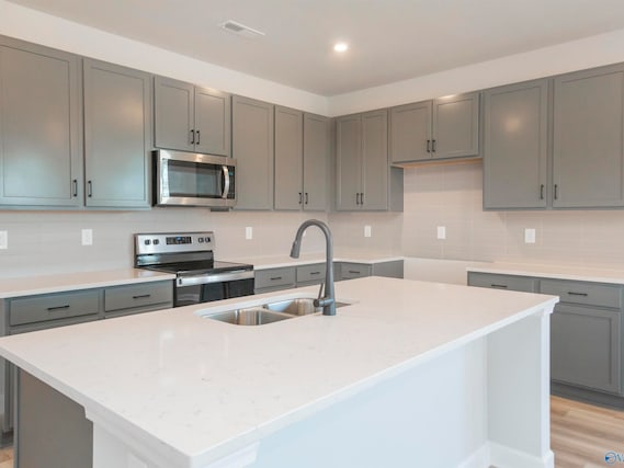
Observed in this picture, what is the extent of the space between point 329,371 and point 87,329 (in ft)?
2.95

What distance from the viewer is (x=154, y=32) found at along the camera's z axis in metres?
3.40

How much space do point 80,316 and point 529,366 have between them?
95.0 inches

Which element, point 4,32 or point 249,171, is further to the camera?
point 249,171

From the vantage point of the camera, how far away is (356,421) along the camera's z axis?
1.60 m

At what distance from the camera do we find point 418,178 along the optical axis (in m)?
4.62

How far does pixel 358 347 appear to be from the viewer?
137 cm

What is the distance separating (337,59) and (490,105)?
1303mm

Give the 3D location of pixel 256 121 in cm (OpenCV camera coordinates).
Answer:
(-49, -98, 413)

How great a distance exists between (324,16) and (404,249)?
2393 mm

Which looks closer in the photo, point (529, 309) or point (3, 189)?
point (529, 309)

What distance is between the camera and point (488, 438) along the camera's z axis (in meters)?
2.41

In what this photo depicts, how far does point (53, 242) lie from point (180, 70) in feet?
5.67

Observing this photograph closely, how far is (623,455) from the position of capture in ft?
8.22

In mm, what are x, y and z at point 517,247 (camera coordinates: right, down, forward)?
(1695, 109, 3983)

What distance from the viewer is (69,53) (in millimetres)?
2914

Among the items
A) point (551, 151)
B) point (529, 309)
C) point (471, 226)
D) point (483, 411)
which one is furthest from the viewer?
point (471, 226)

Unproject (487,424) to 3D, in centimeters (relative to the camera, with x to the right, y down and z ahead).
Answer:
(88, 96, 242)

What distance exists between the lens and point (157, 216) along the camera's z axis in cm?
375

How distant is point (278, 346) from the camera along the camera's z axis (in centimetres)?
137

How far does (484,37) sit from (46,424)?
3.60 meters

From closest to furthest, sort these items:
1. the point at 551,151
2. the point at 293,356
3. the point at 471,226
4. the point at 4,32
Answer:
the point at 293,356 → the point at 4,32 → the point at 551,151 → the point at 471,226

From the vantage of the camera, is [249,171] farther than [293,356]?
Yes
